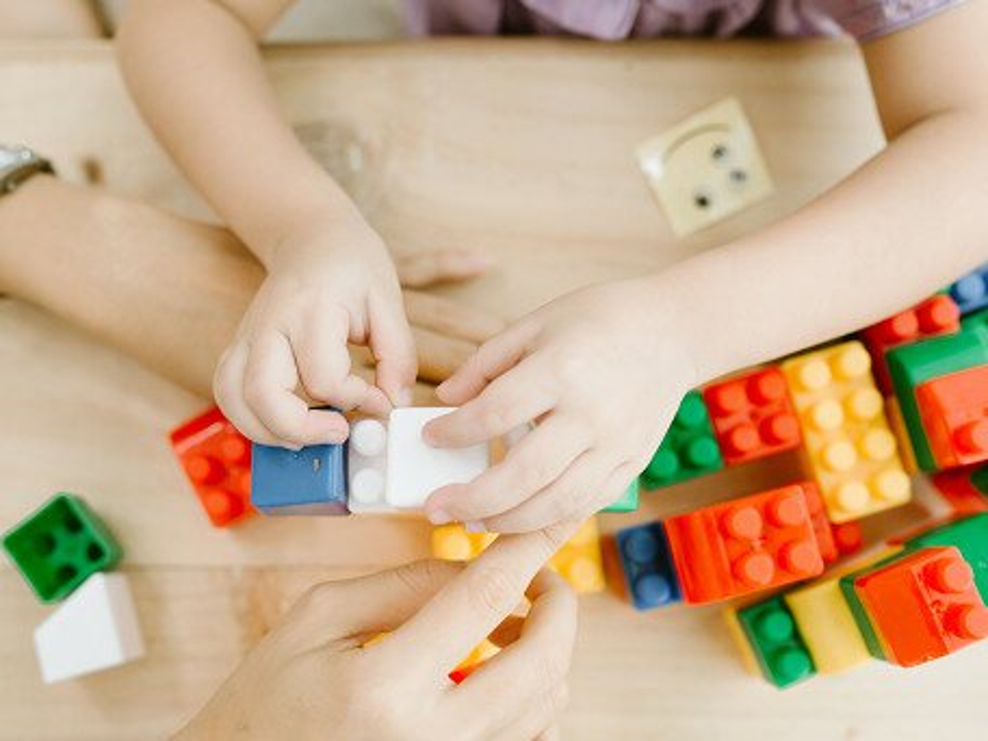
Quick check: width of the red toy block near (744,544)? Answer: 3.2 cm
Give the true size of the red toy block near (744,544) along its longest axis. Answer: 4.9 cm
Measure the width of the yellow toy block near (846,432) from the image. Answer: 3.0 cm
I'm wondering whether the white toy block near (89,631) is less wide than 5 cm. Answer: yes
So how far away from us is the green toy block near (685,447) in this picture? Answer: 51.0 cm
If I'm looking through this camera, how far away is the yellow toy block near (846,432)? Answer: 50.9 cm
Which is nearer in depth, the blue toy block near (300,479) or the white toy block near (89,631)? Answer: the blue toy block
